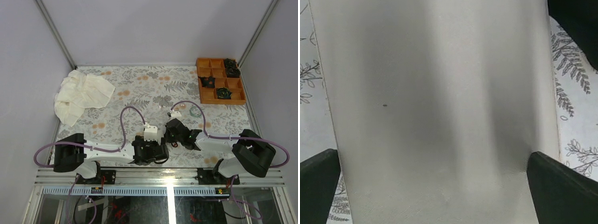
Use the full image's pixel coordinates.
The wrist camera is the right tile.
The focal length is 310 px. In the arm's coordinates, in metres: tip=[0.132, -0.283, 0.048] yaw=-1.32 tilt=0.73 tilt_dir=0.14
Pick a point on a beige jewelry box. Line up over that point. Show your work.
Beige jewelry box: at (427, 83)
Going straight down, the gripper lands at: (429, 158)
Offset right in the image ~ -0.001 m
Offset up in the image ~ 0.036 m
Image right, in the arm's axes = (cos(yaw), sin(yaw)) = (cos(-1.32), sin(-1.32)) = (0.248, -0.969)
Image up, in the arm's axes = (-sin(yaw), cos(yaw)) = (0.969, 0.248)
Move = offset right * image right + offset up * image up = -0.001 * (0.248, -0.969) + 0.036 * (0.969, 0.248) = (0.035, 0.010) m
Goal = tip + move = (0.132, -0.283) + (0.035, 0.010) = (0.167, -0.273) m
Length of the move = sqrt(0.035**2 + 0.010**2) = 0.036 m
Already lined up (within 0.02 m)? 0.036 >= 0.02, so no
